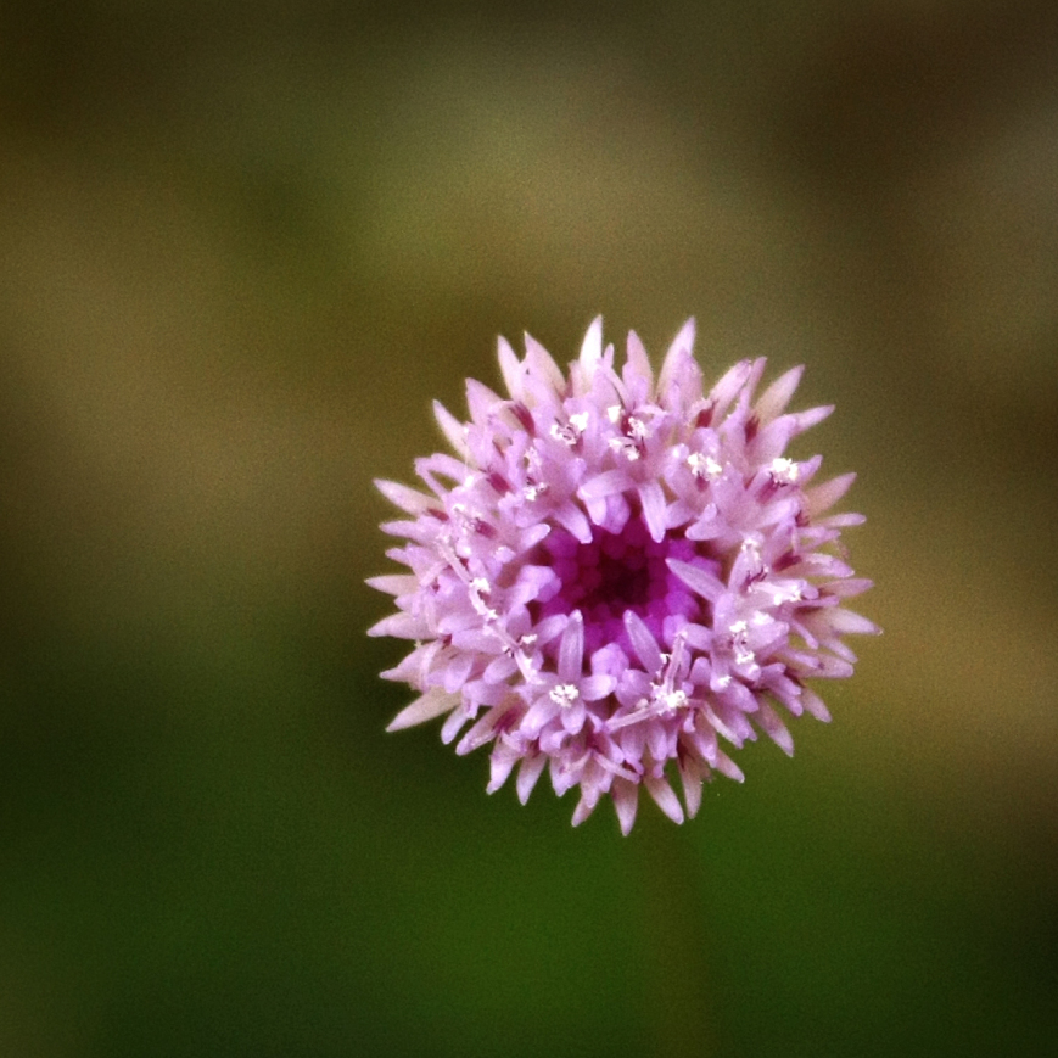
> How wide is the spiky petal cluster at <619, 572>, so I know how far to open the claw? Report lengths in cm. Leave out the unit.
1.4
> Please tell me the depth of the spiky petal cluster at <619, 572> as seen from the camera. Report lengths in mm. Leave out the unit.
58
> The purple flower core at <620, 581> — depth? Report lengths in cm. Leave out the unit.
5.8
